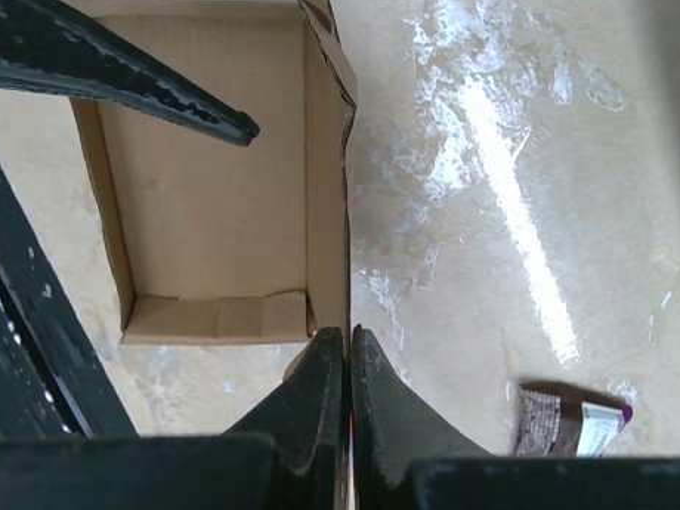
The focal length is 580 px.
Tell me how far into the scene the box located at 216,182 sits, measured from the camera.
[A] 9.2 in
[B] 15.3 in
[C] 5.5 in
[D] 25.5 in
A
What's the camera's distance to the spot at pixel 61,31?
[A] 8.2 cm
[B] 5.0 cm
A
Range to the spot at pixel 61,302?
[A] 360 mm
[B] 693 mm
A
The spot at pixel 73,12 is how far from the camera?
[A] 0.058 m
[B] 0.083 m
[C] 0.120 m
B
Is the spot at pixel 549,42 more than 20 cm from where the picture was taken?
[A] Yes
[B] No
A
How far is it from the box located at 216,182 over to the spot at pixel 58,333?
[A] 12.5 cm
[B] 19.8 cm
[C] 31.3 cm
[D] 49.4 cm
B
